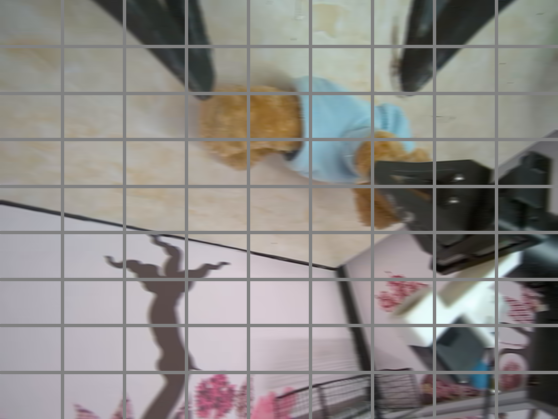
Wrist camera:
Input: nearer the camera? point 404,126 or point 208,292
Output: Point 404,126.
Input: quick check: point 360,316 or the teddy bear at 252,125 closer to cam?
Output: The teddy bear at 252,125.
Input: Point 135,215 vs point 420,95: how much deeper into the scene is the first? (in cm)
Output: 13.5 centimetres.
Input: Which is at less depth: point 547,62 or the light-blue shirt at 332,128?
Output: The light-blue shirt at 332,128.
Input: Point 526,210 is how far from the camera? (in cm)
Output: 12.2 centimetres.
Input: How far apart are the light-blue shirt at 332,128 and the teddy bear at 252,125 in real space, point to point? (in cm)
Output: 8.1 centimetres.
